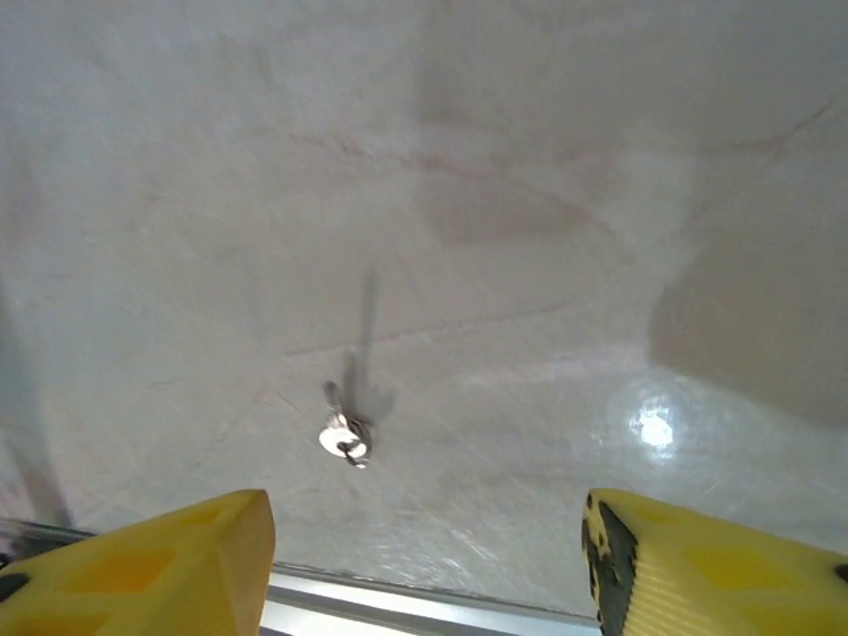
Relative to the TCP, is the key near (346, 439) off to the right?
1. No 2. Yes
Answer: 1
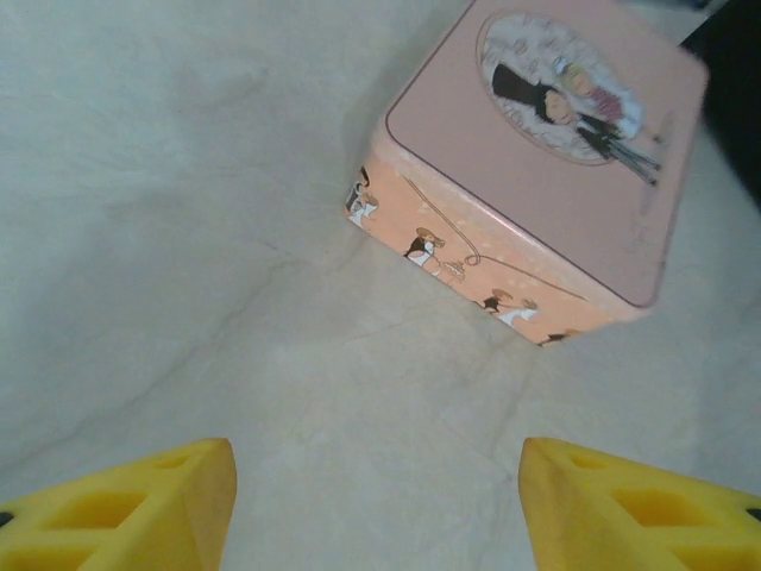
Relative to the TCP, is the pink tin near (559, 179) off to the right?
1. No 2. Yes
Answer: 2
